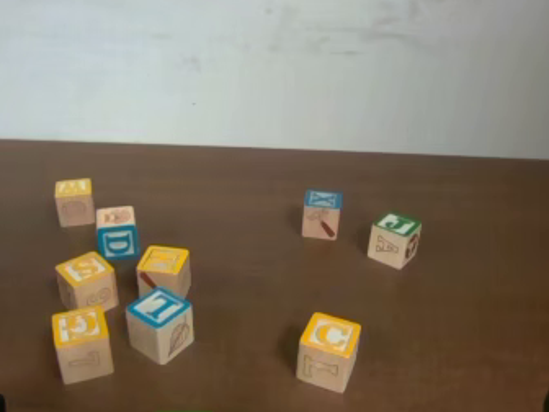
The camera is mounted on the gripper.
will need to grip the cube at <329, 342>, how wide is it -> About 0.033 m.
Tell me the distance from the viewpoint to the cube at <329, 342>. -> Roughly 0.305 m from the viewpoint.
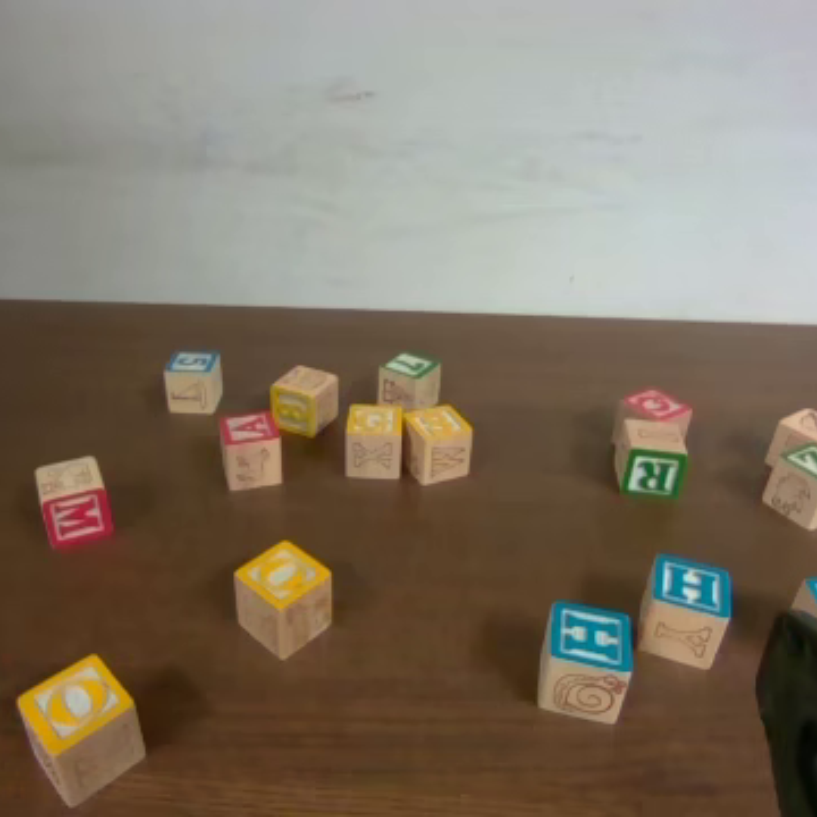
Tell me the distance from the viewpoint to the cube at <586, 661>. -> Roughly 0.270 m from the viewpoint.
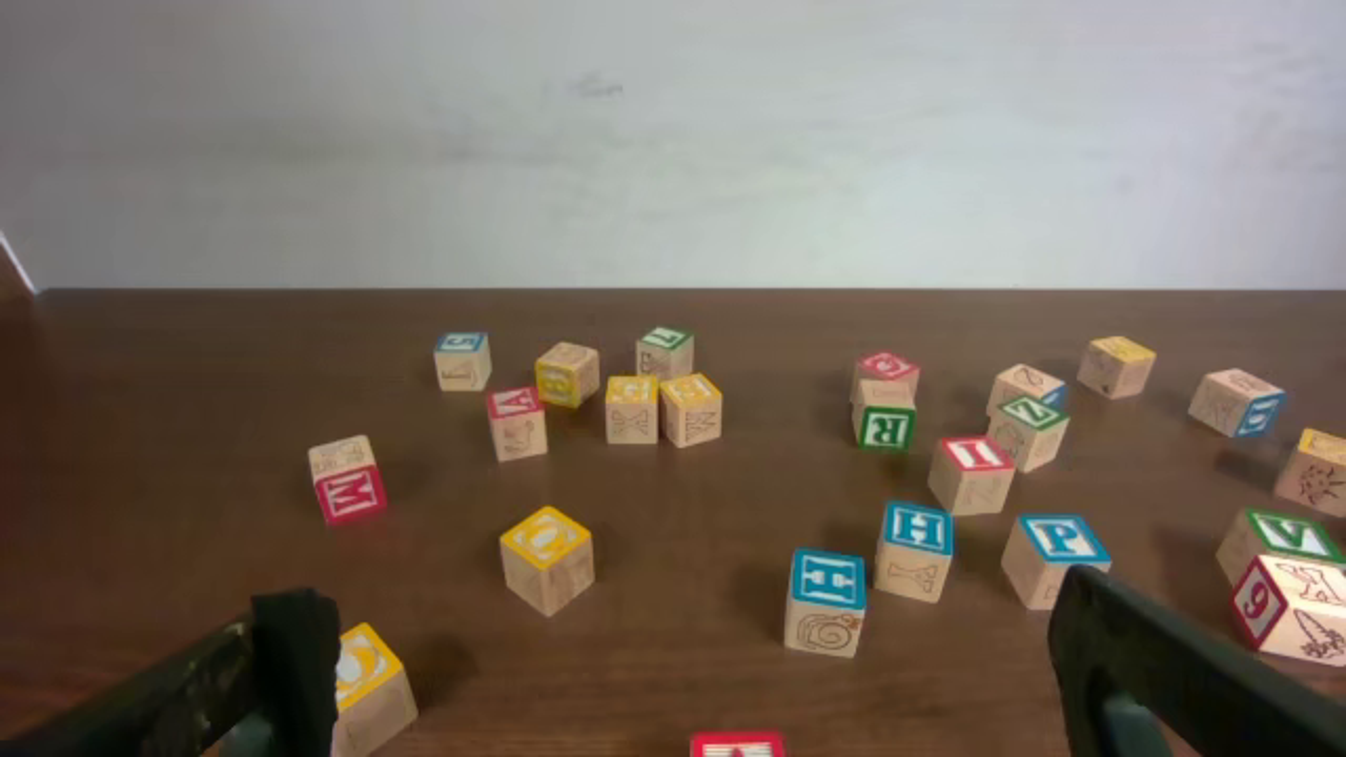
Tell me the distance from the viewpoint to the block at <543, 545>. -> Roughly 0.301 m from the viewpoint.
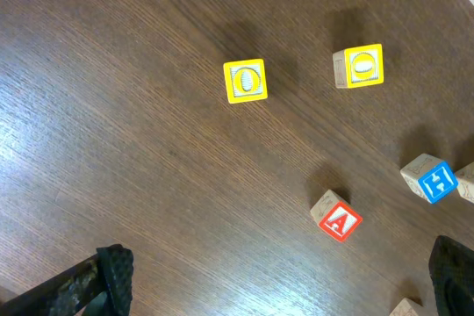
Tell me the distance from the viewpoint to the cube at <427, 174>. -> Roughly 0.250 m from the viewpoint.
